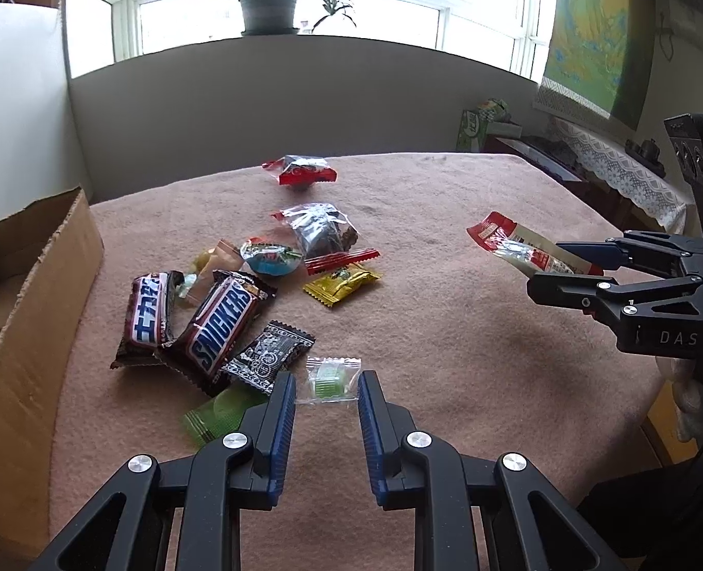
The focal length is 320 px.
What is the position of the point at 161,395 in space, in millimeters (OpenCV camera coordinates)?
(-94, 55, 131)

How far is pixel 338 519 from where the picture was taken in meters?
0.101

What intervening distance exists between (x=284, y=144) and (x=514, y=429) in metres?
0.787

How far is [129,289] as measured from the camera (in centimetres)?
18.4

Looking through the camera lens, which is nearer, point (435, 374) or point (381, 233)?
point (435, 374)

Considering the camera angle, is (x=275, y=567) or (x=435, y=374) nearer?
(x=275, y=567)

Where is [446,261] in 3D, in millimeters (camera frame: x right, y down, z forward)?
(73, -19, 239)

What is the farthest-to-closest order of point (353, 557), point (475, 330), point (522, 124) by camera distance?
point (522, 124) > point (475, 330) > point (353, 557)

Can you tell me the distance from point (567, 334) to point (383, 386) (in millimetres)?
145

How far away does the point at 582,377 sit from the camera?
161 mm

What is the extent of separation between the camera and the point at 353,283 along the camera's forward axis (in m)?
0.197

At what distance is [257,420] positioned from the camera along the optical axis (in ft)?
0.279

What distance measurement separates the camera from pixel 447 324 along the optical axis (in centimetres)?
18.6

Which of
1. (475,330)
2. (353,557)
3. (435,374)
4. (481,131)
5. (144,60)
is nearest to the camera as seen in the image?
(353,557)

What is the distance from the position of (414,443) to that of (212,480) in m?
0.052

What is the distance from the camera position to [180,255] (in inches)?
8.53

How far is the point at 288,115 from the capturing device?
0.696 meters

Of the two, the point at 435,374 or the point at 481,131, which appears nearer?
the point at 435,374

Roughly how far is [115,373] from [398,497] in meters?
0.157

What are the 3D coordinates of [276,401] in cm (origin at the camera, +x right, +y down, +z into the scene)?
(-2.4, 3.7, 9.4)

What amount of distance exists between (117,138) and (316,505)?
80.6 cm

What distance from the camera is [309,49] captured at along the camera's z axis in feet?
1.979

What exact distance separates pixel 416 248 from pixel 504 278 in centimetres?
7.4
